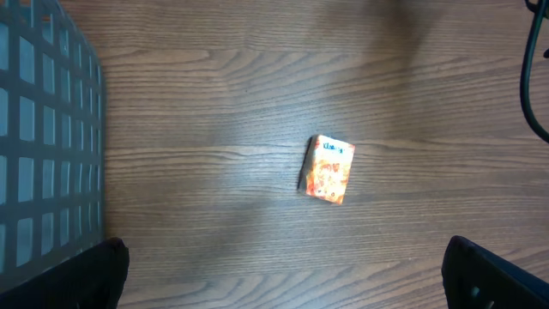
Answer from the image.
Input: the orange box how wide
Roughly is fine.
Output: 6 cm
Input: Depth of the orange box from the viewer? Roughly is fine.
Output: 34 cm
